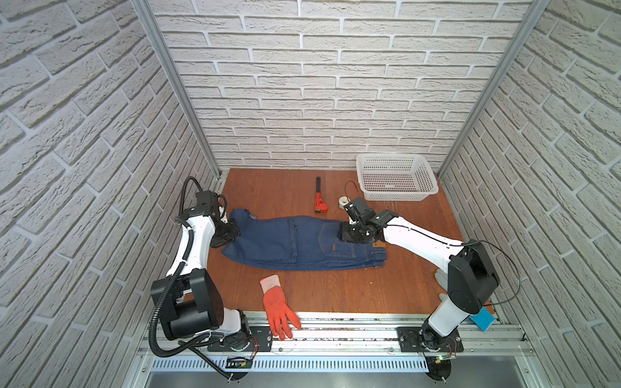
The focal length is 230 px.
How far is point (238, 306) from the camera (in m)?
0.828
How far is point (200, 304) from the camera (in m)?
0.424
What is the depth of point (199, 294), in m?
0.427
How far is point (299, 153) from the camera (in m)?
1.192
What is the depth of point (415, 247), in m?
0.566
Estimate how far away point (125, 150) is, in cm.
66.2
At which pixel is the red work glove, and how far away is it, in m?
(280, 316), 0.783 m
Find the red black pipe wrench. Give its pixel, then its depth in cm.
(320, 206), 109.1 cm
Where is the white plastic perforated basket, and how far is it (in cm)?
(407, 177), 124.0 cm
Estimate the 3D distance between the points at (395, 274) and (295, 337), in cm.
42.8
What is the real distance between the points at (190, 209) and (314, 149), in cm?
70.5
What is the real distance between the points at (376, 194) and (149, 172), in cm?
87.3
